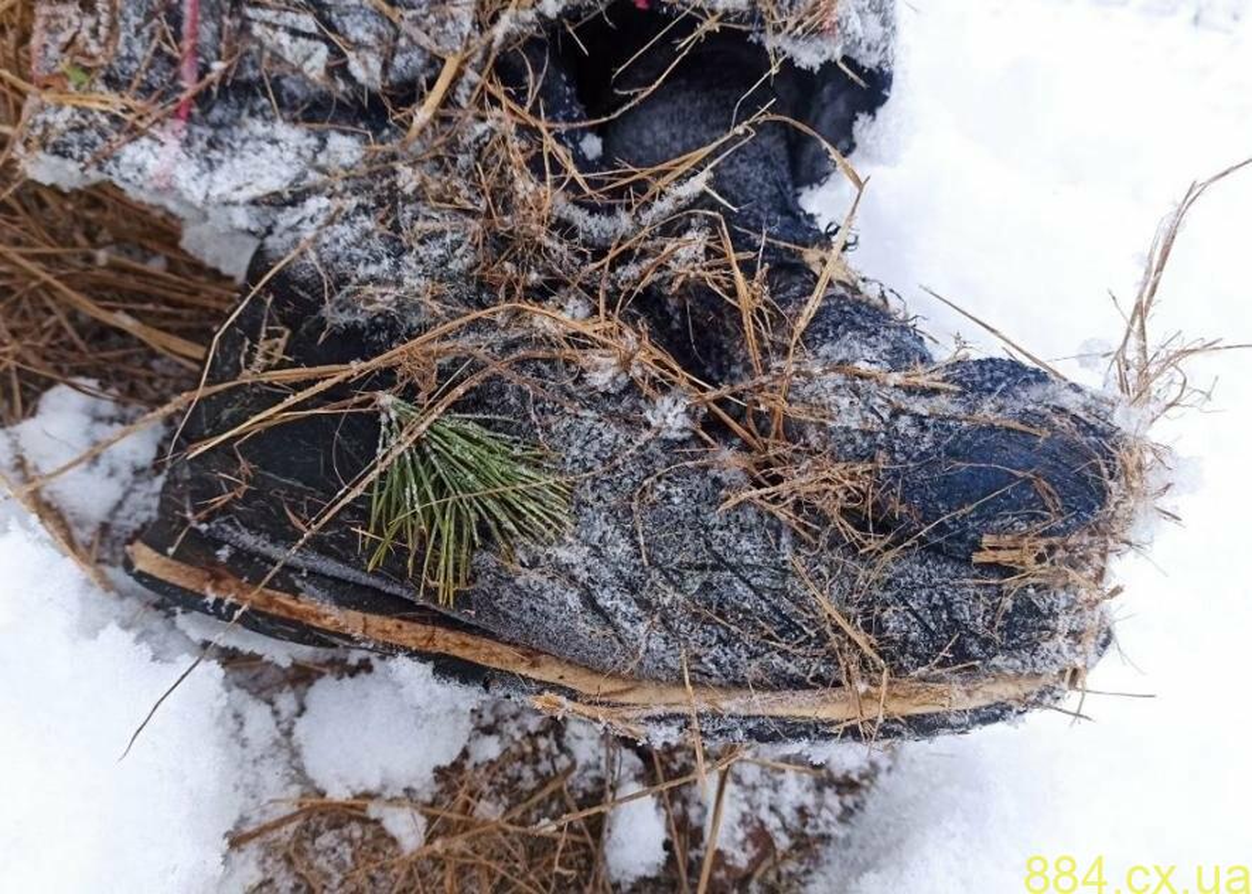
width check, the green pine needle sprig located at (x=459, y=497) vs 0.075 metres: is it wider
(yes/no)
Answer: no
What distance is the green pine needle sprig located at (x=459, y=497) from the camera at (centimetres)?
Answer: Maybe 35 centimetres.
